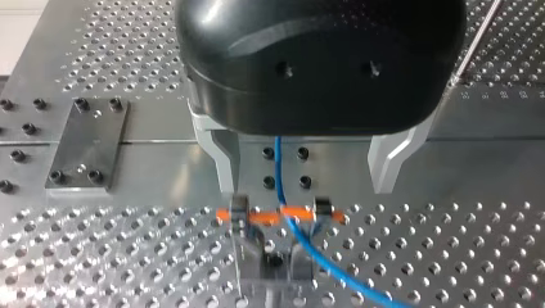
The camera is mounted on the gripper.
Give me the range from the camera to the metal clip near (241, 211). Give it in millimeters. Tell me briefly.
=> The camera sees the metal clip near (241, 211) at a depth of 121 mm.
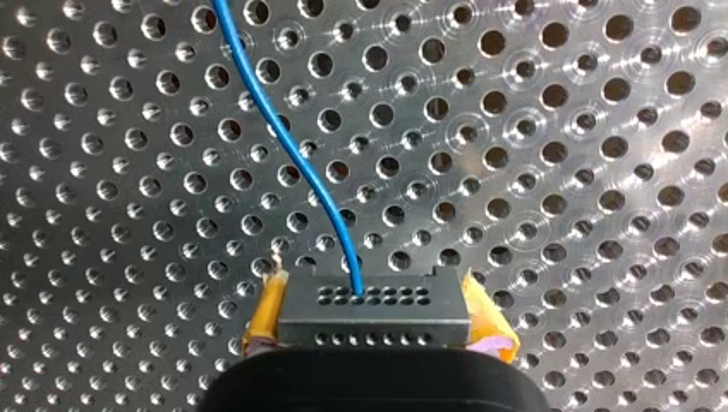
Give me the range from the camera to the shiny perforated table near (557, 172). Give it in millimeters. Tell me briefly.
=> The camera sees the shiny perforated table near (557, 172) at a depth of 190 mm.
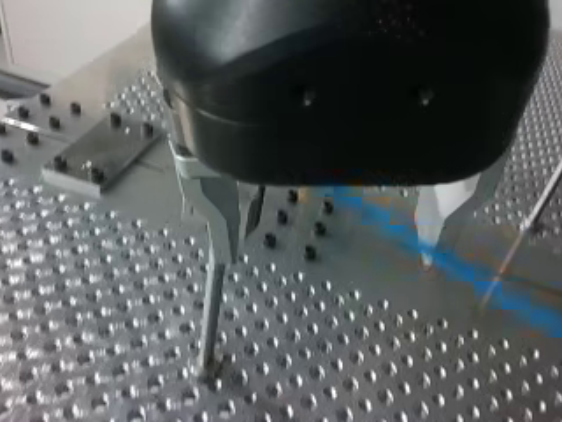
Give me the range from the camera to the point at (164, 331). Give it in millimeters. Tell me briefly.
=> The camera sees the point at (164, 331) at a depth of 311 mm.
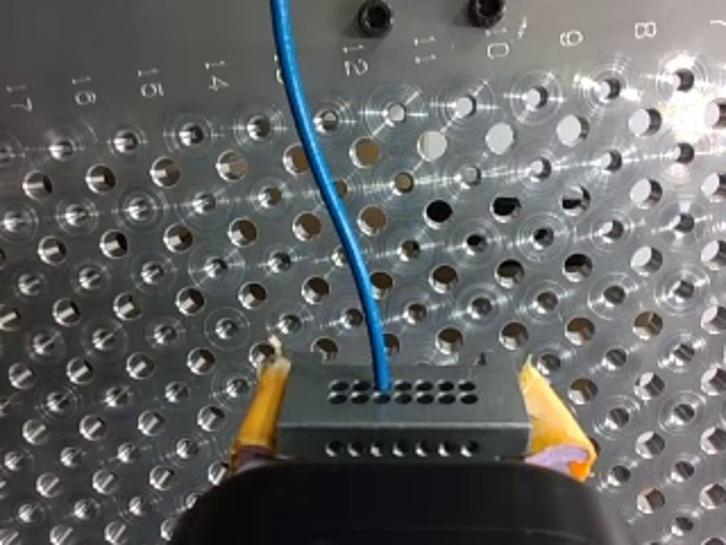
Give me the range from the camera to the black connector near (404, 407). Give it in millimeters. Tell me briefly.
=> The camera sees the black connector near (404, 407) at a depth of 112 mm.
